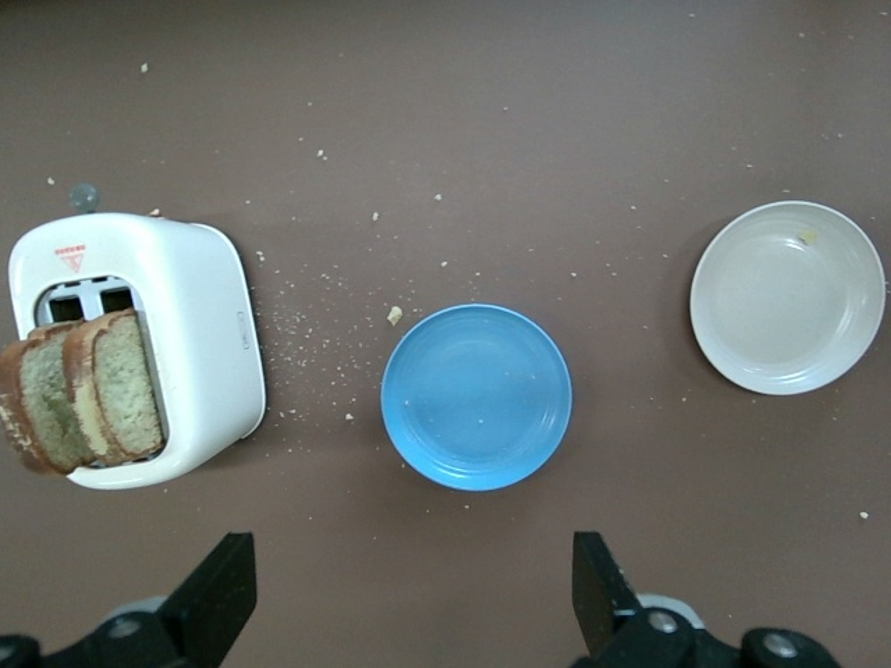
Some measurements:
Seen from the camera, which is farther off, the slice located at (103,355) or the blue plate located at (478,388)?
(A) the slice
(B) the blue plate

B

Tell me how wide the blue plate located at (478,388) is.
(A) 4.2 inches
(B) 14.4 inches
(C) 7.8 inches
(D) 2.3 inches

C

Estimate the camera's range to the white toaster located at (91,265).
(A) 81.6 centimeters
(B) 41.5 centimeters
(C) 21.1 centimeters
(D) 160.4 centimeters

B

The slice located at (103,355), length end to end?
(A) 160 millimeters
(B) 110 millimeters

B

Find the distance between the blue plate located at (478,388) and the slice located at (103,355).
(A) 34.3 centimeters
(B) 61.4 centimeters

A

